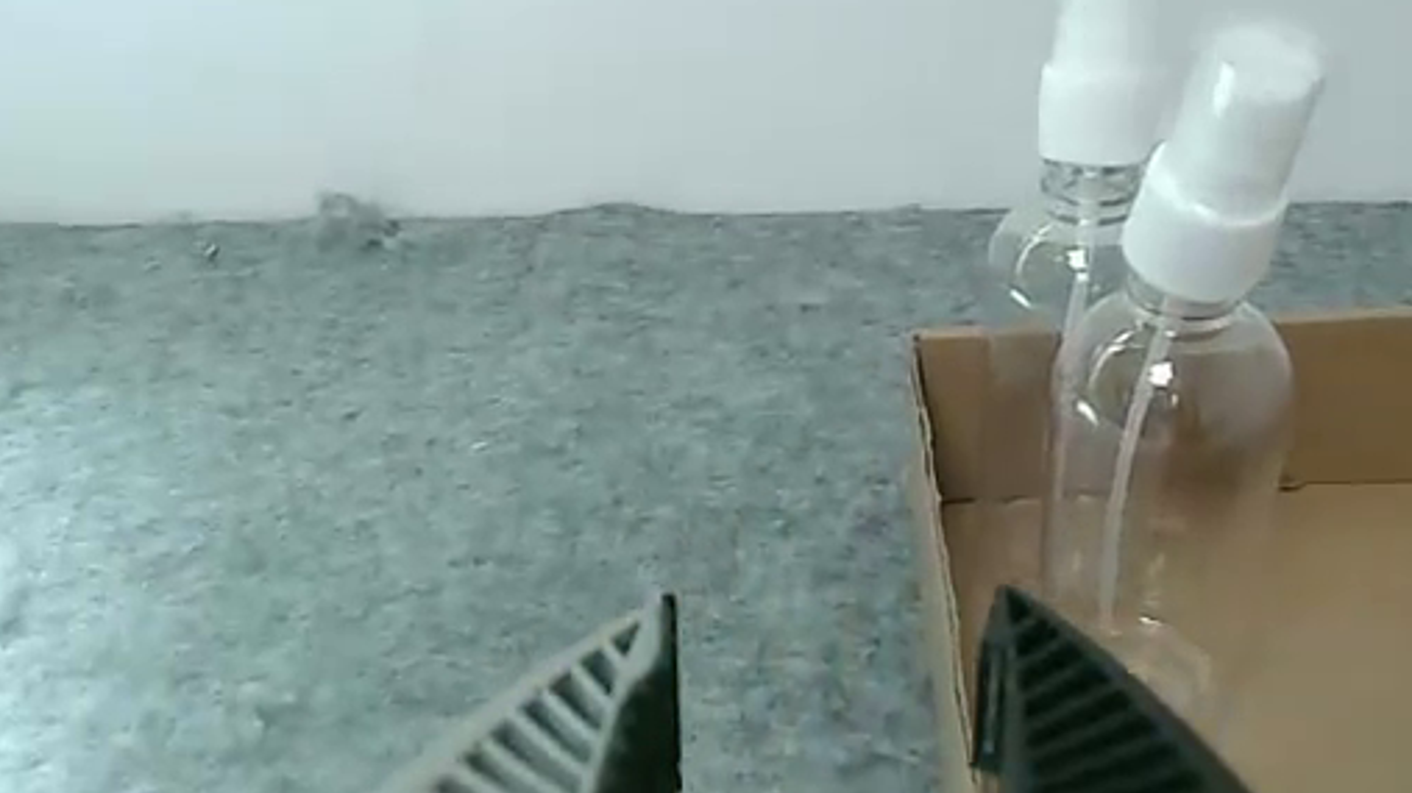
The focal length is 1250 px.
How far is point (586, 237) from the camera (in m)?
0.465
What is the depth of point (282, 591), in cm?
31.9
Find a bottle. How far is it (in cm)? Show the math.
Location: (1171, 379)
Edges: (1058, 360), (1291, 383)
Apparent span = sqrt((1291 - 1058)**2 + (383 - 360)**2) = 234 px
Physical span ~ 4.2 cm
Distance = focal length * physical span / apparent span = 1250 * 4.2 / 234 = 22.4 cm
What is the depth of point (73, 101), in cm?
47.1
